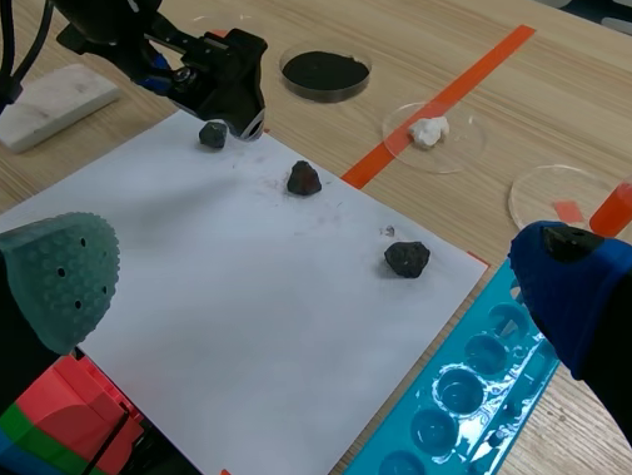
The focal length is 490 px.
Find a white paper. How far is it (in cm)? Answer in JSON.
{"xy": [260, 328], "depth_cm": 30.7}
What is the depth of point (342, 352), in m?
0.299
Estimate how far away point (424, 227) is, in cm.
36.4
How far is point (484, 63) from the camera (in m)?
0.501
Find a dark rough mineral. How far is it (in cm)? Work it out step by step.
Pixel: (408, 257)
Edges: (386, 260), (428, 260)
Apparent span = 428 - 386 = 42 px
Real span: about 2.9 cm
Depth = focal length * real span / apparent span = 490 * 2.9 / 42 = 33.8 cm
